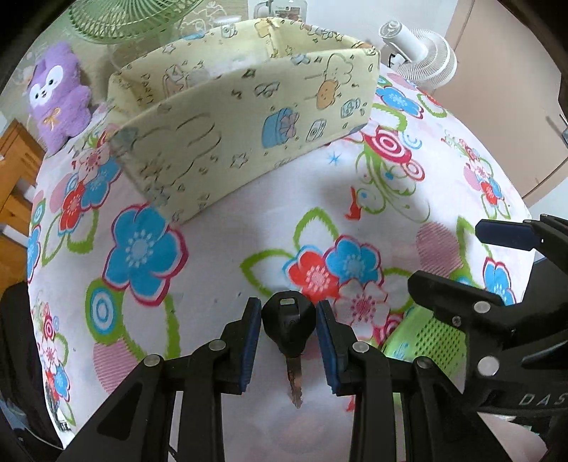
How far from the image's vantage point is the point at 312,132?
0.494 feet

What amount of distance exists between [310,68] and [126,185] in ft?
0.639

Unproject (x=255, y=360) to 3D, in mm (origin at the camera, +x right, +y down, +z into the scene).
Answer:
(-20, 73, 128)

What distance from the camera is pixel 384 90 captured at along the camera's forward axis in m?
0.245

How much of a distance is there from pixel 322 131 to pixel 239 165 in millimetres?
74

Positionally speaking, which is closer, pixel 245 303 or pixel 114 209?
pixel 245 303

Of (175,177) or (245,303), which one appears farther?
(245,303)

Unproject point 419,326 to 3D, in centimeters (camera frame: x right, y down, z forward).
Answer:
(9.7, 5.6, 12.9)

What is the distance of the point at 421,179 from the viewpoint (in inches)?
7.22

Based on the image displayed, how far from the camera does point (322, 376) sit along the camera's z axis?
12.5cm

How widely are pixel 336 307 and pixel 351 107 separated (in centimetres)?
15.8

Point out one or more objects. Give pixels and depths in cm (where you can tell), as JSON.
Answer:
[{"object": "green fan", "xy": [131, 17]}, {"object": "pale yellow patterned box", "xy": [245, 106], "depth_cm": 9.9}, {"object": "black-headed key", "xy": [290, 328], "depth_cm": 11.5}, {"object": "purple plush toy", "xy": [59, 94]}]

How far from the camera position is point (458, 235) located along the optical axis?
6.47 inches

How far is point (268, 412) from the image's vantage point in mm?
115

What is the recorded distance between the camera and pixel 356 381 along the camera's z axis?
6.4cm

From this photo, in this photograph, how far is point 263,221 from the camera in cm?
16.0

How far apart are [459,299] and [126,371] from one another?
0.217 meters

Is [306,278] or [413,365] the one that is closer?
[413,365]
